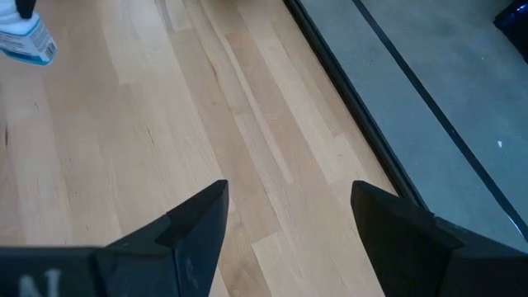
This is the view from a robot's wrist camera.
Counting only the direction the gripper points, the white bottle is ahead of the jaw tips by 0.226 m.
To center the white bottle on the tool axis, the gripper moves 0.280 m to the left and 0.057 m up.
